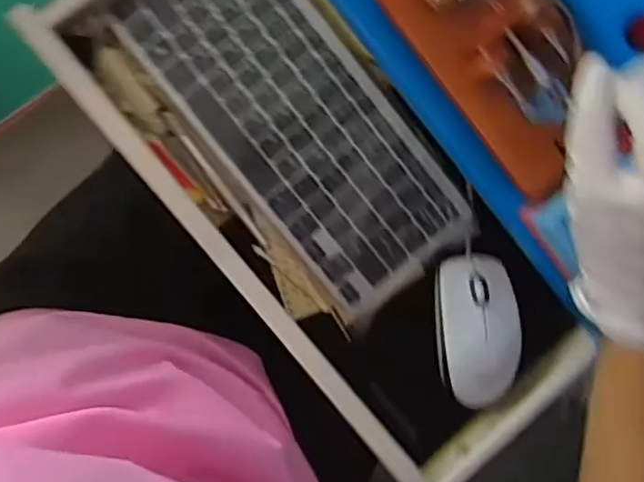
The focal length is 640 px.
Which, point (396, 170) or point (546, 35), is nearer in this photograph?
point (546, 35)

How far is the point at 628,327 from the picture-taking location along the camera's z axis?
0.323 m

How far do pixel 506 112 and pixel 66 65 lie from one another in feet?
0.910

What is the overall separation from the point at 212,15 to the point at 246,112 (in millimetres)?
71

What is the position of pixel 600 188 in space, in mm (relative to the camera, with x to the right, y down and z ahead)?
(133, -25, 301)

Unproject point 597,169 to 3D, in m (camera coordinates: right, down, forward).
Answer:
(0.132, -0.034, 0.302)

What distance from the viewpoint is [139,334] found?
1.435 feet

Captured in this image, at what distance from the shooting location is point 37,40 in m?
0.391

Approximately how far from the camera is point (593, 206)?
306mm

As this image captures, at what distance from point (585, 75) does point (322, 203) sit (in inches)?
8.10

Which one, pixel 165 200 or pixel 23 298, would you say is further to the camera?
pixel 23 298

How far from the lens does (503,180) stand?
0.418 meters

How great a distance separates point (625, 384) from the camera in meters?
0.340

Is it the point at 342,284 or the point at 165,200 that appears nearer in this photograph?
the point at 165,200

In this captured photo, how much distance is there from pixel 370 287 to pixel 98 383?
191 mm

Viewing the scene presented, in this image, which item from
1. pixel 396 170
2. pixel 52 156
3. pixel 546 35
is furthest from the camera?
pixel 52 156

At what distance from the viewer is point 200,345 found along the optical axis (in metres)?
0.459

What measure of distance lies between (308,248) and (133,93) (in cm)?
16.3

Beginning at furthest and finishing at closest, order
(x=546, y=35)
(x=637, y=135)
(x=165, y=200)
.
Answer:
1. (x=165, y=200)
2. (x=546, y=35)
3. (x=637, y=135)

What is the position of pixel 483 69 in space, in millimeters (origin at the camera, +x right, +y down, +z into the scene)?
(98, -104, 379)

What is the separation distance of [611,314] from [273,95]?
257mm

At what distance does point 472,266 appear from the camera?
18.41 inches

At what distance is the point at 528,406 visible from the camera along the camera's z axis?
0.456 meters
